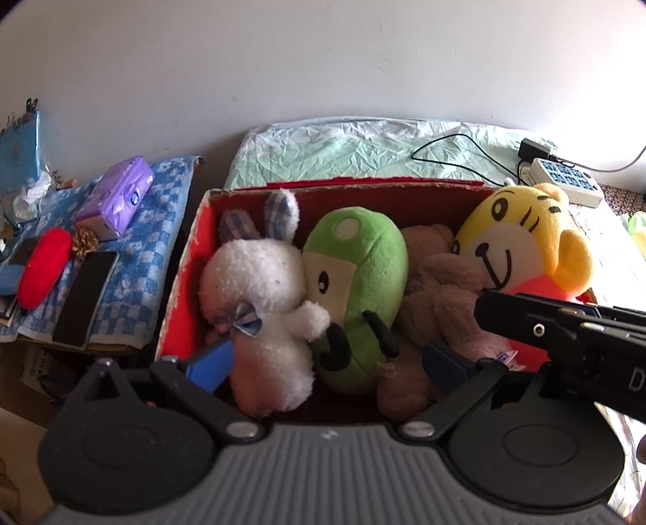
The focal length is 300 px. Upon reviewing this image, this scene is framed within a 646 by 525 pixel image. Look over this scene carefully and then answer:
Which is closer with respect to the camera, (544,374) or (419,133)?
(544,374)

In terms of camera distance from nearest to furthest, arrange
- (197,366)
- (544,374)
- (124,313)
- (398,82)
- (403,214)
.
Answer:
(544,374) → (197,366) → (403,214) → (124,313) → (398,82)

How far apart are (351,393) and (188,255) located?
0.476 ft

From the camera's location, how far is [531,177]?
0.458m

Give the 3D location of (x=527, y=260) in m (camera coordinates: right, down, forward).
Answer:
(0.129, -0.006, 0.169)

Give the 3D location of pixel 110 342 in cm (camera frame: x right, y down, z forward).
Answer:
(-27.2, 8.9, 28.5)

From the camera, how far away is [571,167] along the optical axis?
44.4cm

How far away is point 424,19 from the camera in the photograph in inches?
15.90

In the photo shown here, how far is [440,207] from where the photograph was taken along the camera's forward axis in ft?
0.780

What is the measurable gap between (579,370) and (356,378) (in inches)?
5.57

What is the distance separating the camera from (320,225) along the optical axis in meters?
0.195

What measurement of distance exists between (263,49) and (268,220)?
444 millimetres

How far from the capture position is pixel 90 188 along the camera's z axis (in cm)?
50.3

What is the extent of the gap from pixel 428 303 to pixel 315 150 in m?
0.390

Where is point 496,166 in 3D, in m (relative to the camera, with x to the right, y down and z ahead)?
(0.305, -0.191, 0.478)

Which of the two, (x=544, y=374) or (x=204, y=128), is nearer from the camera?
(x=544, y=374)

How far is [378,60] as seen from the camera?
478 mm

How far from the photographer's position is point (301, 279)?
0.191 m

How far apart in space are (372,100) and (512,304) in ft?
1.880

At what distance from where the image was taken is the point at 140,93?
46.2 centimetres

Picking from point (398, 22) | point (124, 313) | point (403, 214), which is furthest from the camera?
point (398, 22)

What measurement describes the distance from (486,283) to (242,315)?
16.4 centimetres

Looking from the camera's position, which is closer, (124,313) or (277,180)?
(124,313)
